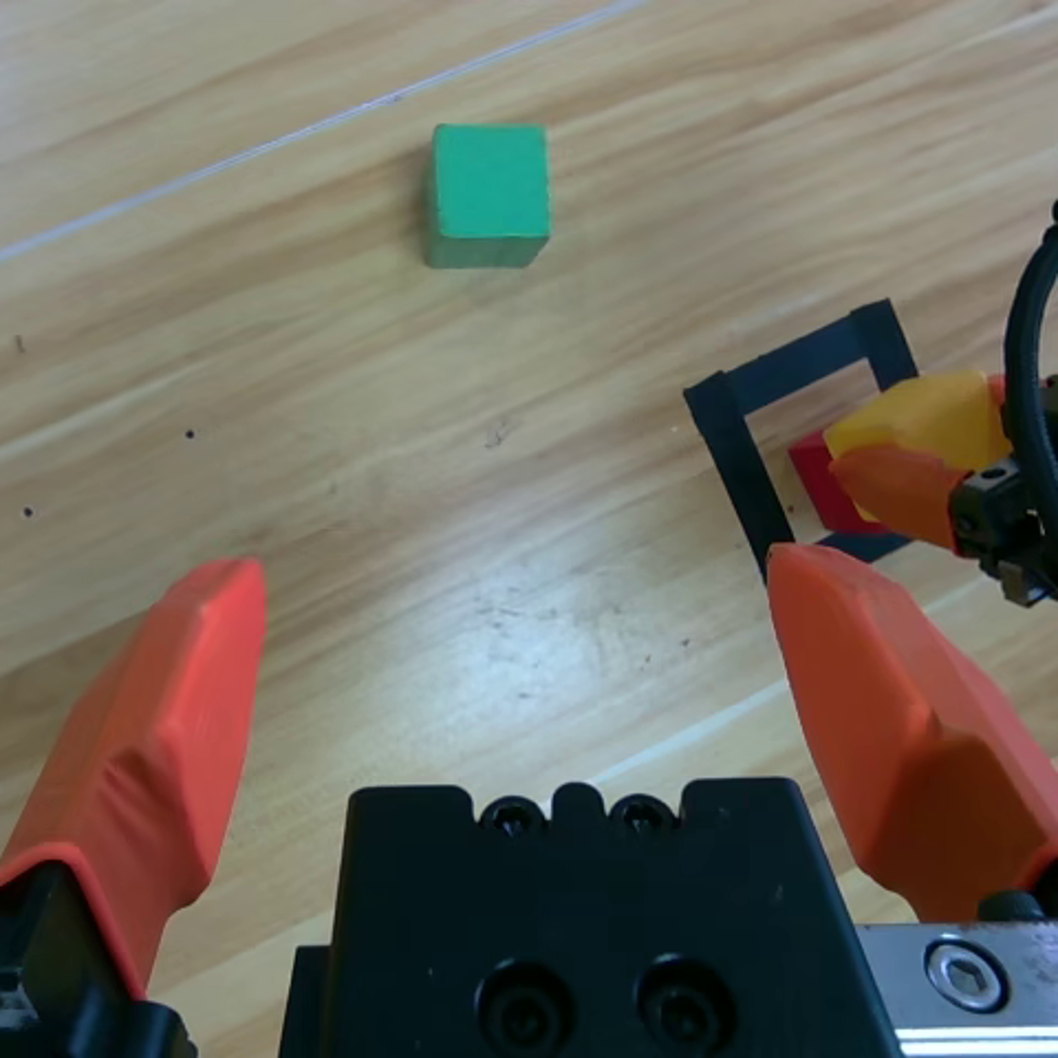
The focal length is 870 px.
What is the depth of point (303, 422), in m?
0.340
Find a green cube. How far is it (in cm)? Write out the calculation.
Position in the image: (490, 192)
Endpoints: (488, 124), (488, 267)
Size in pixels = 267 - 124 = 143 px
Actual size: about 5.2 cm
Depth = focal length * actual size / size in pixels = 870 * 5.2 / 143 = 31.6 cm
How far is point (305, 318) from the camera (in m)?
0.338
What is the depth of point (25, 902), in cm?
7.6
